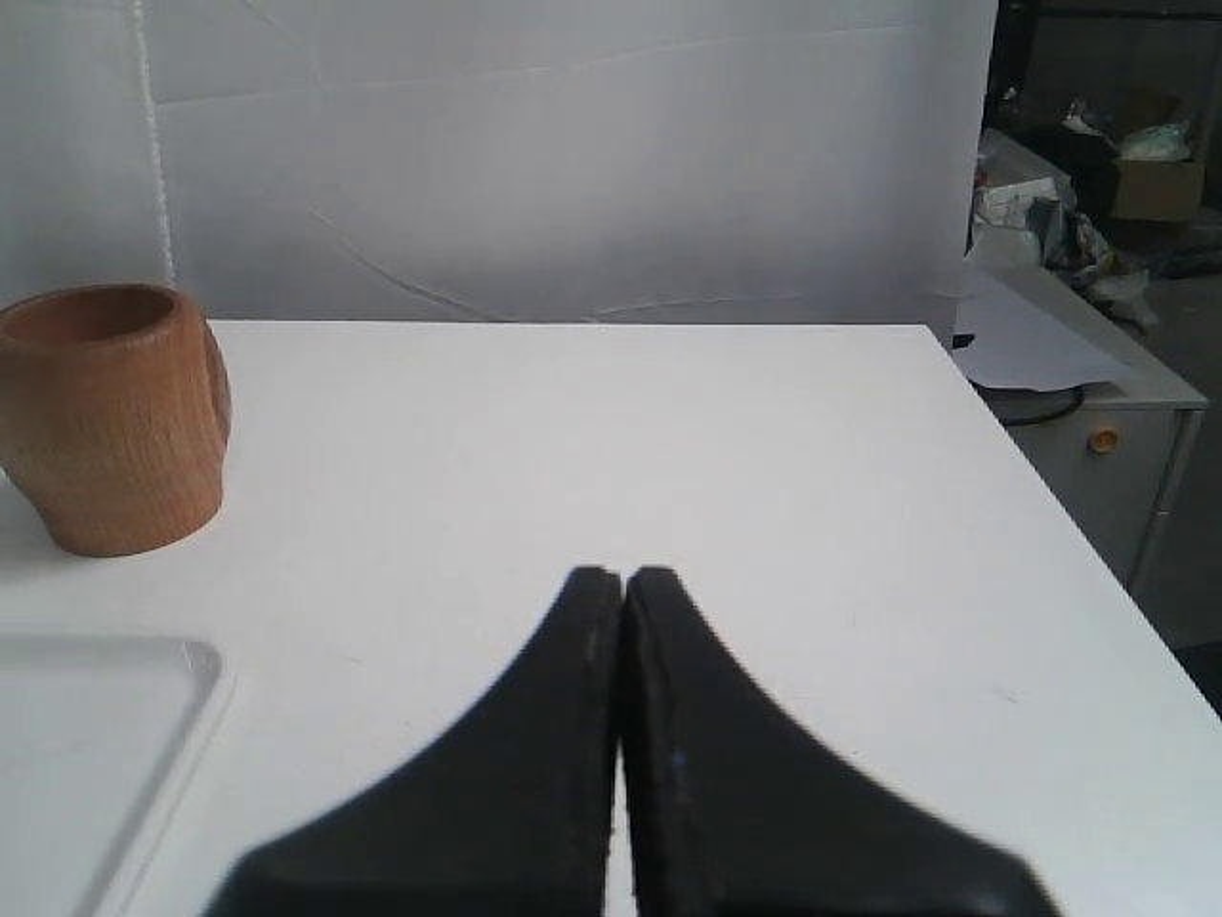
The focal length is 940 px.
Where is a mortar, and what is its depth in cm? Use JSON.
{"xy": [111, 417], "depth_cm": 41.6}
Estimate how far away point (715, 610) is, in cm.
42.6
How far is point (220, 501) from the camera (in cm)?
49.4
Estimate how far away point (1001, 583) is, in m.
0.445
